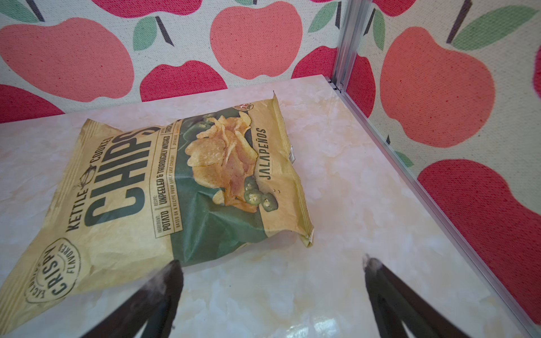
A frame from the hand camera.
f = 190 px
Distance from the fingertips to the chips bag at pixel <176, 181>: 127 mm.
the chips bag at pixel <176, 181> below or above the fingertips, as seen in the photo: Above.
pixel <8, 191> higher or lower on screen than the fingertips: Higher.
